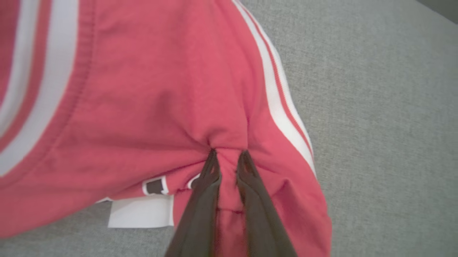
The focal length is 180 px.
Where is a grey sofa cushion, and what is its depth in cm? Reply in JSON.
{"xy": [375, 142], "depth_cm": 12.3}
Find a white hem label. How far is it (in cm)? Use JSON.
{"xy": [140, 214], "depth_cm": 9.8}
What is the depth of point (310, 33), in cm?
12.4
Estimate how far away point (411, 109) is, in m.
0.131
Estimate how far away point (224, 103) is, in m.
0.092
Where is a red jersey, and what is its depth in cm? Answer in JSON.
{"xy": [143, 89], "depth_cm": 9.7}
